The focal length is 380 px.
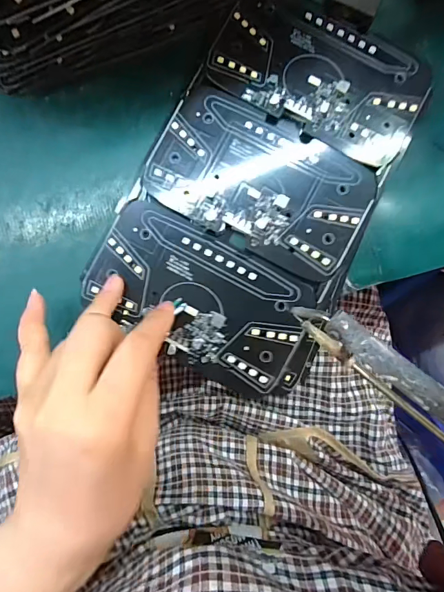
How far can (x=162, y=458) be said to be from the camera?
303 millimetres

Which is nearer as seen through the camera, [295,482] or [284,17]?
[284,17]

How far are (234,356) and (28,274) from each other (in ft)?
0.45

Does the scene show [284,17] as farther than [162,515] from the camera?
No

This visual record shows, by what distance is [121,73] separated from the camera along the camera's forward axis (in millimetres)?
236

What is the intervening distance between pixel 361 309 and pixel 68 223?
0.836ft

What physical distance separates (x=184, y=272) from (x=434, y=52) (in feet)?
0.69

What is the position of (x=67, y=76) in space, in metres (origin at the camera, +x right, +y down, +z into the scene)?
(-0.095, -0.135, 0.232)

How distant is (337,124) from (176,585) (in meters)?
0.26

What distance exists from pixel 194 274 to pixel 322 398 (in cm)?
18.4

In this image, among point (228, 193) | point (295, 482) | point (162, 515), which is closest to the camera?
point (228, 193)

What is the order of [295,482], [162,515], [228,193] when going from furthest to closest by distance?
[295,482]
[162,515]
[228,193]

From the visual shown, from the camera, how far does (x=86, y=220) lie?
0.24 metres

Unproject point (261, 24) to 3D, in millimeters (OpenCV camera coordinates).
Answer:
(24, -169, 233)

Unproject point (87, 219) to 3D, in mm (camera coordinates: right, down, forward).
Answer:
(-83, -48, 236)

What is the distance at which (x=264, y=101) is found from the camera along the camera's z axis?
0.23m

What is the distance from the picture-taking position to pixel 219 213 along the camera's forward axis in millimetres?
230

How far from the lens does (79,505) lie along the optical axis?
166 millimetres

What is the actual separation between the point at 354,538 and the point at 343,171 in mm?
271

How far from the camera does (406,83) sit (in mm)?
233

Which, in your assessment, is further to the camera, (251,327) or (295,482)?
(295,482)

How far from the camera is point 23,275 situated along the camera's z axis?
0.23 meters

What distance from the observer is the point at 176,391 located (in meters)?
0.38
